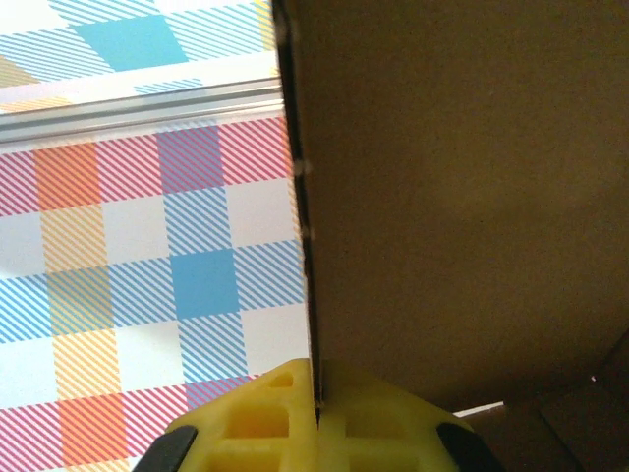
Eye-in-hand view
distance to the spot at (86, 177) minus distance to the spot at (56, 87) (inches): 3.0
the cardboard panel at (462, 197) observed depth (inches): 3.9
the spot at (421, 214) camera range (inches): 3.9
